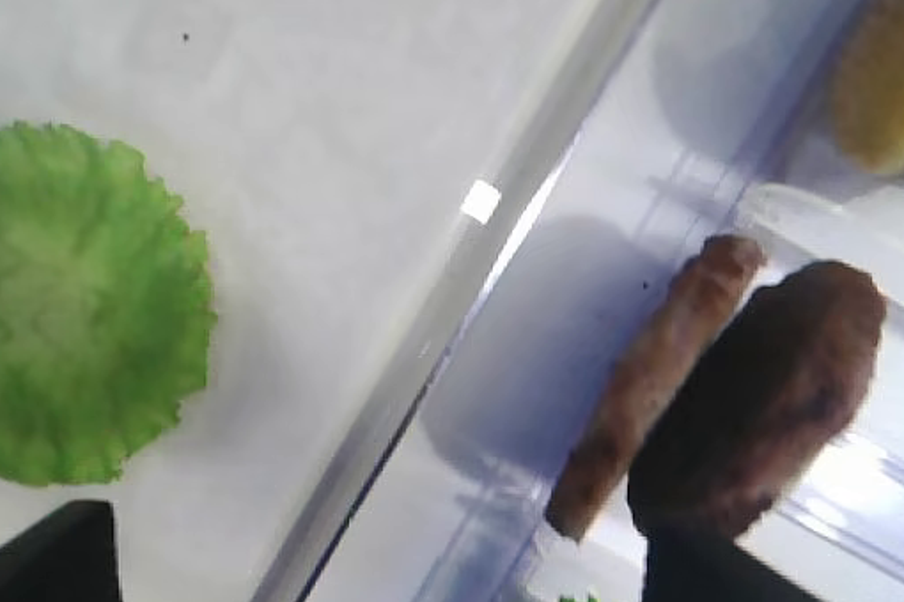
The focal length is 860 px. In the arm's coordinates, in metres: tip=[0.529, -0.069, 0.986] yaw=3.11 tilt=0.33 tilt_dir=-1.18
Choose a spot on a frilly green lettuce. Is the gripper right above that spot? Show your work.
Frilly green lettuce: at (36, 319)
Going straight down, the gripper lands at: (457, 406)
Offset right in the image ≈ -0.132 m
Offset up in the image ≈ 0.029 m
Image right, in the arm's axes = (cos(yaw), sin(yaw)) = (cos(3.11), sin(3.11)) = (-1.000, 0.032)
Image up, in the arm's axes = (-sin(yaw), cos(yaw)) = (-0.032, -1.000)
Move = offset right · image right + offset up · image up = -0.132 · (-1.000, 0.032) + 0.029 · (-0.032, -1.000) = (0.131, -0.033) m
Target = tip + move = (0.529, -0.069) + (0.131, -0.033) = (0.660, -0.102) m
Distance to move = √(0.131² + (-0.033)²) = 0.135 m
Lined up (within 0.02 m)? 0.135 ≥ 0.02, so no
